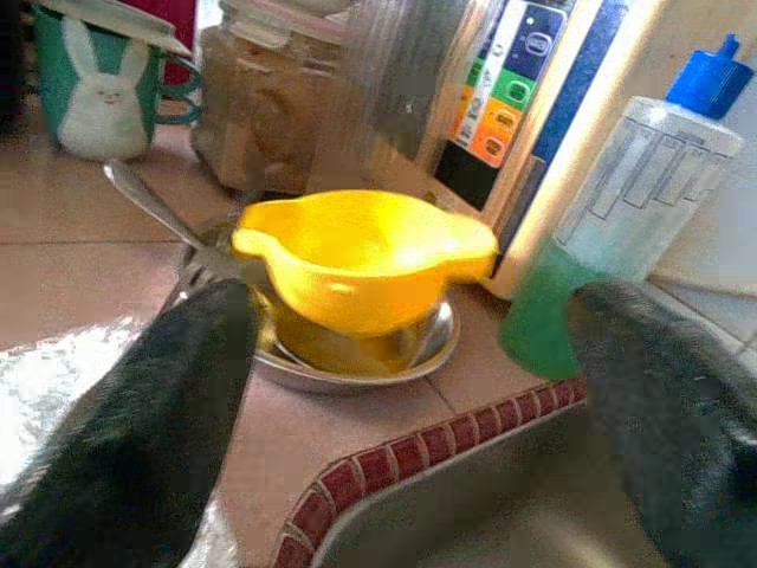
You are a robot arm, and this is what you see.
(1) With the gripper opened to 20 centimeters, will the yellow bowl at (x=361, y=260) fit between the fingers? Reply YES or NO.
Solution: YES.
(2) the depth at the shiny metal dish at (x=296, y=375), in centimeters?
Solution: 21.7
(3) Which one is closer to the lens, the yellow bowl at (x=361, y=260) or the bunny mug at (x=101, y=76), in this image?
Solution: yellow bowl
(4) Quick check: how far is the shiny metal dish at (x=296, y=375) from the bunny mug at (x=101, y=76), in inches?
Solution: 10.4
